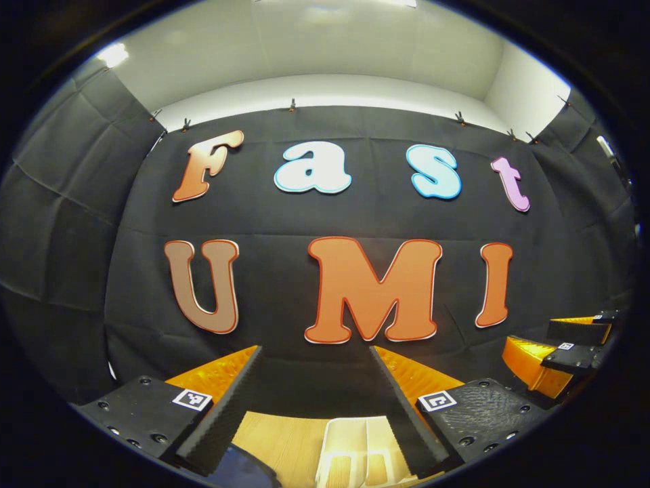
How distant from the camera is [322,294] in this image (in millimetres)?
530

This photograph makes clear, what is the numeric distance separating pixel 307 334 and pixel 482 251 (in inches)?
23.03

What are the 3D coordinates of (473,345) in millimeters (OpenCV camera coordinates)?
(473, 355, 489)

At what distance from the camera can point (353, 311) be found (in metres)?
0.516

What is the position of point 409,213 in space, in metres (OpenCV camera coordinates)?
(0.242, -0.098, 0.583)

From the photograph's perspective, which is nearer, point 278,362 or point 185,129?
point 278,362

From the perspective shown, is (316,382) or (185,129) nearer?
(316,382)

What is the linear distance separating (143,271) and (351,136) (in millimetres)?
917

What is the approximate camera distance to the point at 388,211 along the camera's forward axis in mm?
593

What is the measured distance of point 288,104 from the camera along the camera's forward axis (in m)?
0.804

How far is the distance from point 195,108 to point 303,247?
120.8 centimetres

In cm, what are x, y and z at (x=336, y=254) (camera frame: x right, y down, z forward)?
(3.1, 3.1, 55.6)

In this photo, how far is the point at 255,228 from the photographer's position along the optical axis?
1.936 feet

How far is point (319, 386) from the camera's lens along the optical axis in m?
0.493

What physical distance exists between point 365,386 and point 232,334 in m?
0.417

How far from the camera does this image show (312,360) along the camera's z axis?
50.4 centimetres

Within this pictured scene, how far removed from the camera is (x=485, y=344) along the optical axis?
489 mm

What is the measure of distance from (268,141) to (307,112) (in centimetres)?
23.7

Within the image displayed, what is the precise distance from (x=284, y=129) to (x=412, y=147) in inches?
19.08

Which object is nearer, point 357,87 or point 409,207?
point 409,207

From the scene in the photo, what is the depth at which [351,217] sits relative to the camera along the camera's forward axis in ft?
1.934
